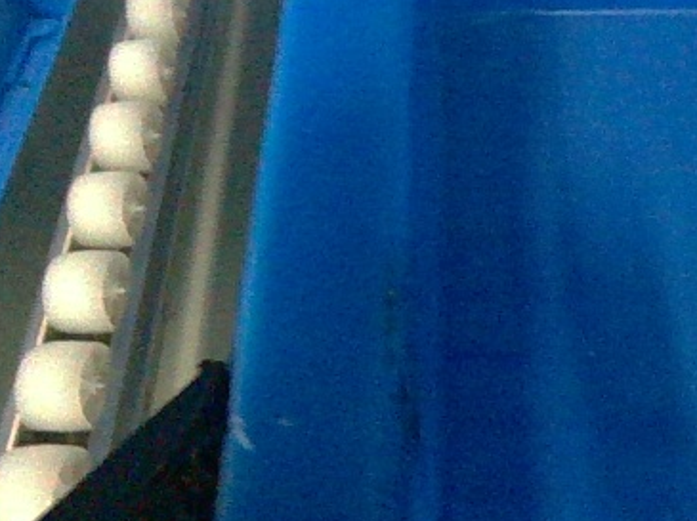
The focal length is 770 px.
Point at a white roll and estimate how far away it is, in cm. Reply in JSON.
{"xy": [84, 287], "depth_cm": 26.7}
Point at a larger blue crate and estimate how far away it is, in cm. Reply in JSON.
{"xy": [665, 44], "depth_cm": 29.1}
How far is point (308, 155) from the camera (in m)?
0.081
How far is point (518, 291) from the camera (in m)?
0.249
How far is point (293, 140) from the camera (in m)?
0.082
